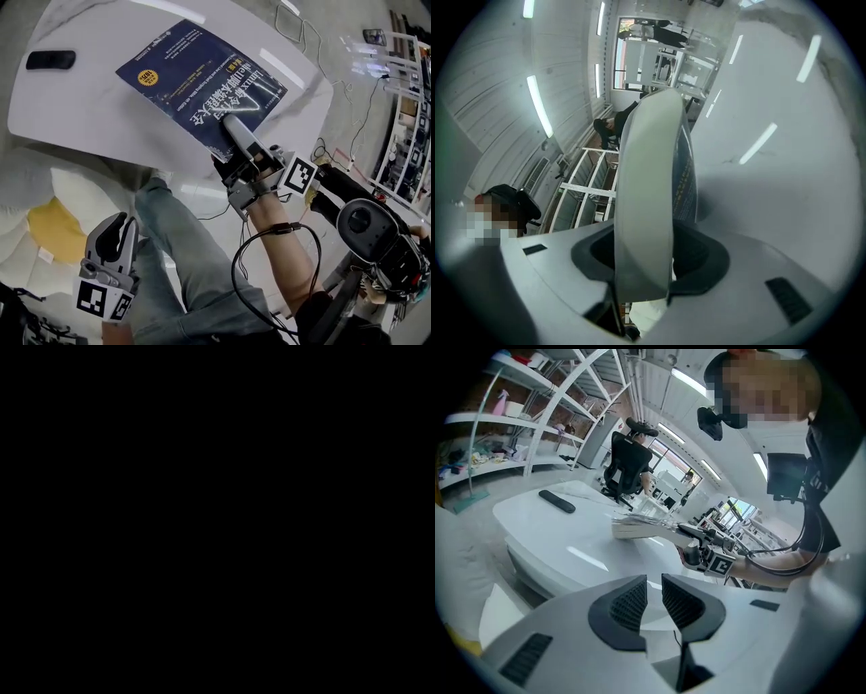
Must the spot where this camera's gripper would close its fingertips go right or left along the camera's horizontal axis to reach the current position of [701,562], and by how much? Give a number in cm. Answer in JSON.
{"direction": "right", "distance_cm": 11.8}

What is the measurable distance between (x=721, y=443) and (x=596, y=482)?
3.274 m

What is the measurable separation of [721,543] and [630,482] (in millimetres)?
1156

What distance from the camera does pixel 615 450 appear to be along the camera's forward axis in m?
0.924

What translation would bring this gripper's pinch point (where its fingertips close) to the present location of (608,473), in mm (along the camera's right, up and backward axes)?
(-540, 656, -1024)

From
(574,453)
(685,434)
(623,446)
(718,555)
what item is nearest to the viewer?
(718,555)

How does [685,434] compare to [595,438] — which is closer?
[595,438]

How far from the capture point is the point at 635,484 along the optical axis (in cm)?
119.1

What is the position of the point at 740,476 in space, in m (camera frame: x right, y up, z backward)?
(3.021, 1.569, -2.641)

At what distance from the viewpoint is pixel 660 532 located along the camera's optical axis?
290 millimetres

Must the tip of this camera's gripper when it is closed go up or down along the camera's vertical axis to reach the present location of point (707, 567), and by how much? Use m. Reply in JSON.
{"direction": "down", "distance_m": 0.056}

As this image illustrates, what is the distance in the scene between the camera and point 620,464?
1.032 metres

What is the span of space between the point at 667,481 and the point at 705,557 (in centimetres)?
108.5

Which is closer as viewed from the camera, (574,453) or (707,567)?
(707,567)

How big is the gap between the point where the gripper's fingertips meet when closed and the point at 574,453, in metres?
2.753

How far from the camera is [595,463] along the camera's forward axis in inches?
79.77

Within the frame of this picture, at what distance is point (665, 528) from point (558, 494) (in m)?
0.470

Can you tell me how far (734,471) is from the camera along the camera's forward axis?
264.3 centimetres

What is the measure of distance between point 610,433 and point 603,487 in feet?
4.434

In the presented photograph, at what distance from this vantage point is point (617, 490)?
118.6 cm

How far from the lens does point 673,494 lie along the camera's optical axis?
3.990 ft

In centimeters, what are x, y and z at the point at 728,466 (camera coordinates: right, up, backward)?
(260.2, 190.9, -271.9)

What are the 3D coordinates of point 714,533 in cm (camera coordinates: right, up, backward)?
(17.8, -3.2, -26.3)

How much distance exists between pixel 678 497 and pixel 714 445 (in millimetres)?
2738

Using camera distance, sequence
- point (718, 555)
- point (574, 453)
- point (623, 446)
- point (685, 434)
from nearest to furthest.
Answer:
point (718, 555), point (623, 446), point (574, 453), point (685, 434)

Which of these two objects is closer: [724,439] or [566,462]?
[566,462]

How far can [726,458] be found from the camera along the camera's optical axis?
95.82 inches
